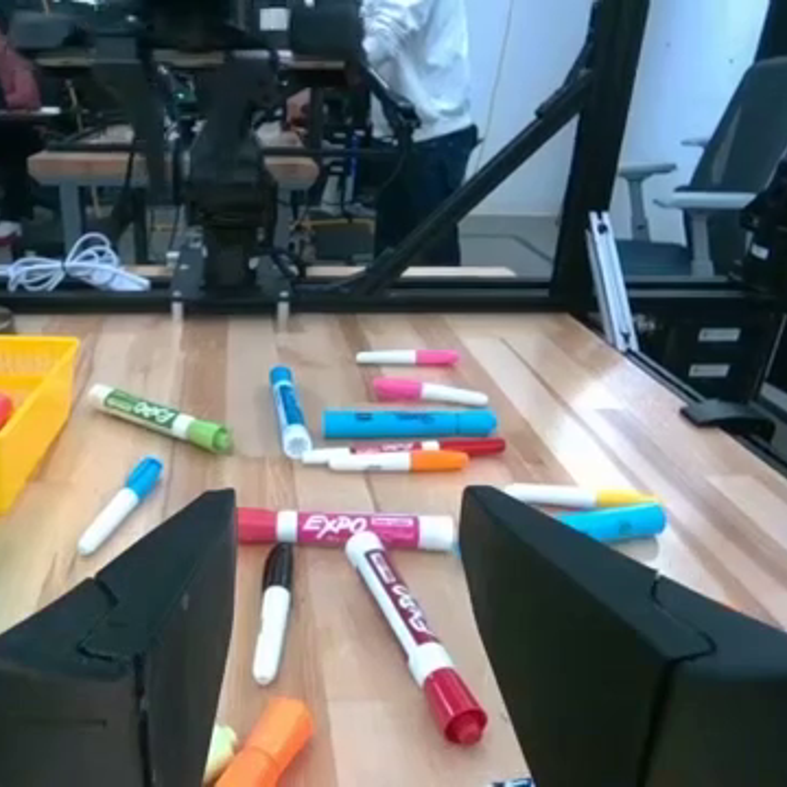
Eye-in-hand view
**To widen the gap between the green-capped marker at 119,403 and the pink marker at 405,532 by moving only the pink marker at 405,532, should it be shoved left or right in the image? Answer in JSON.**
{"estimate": "right"}

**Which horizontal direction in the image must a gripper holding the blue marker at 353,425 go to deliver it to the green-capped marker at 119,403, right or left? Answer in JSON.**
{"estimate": "left"}

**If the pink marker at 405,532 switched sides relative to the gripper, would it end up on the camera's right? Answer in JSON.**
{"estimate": "no"}

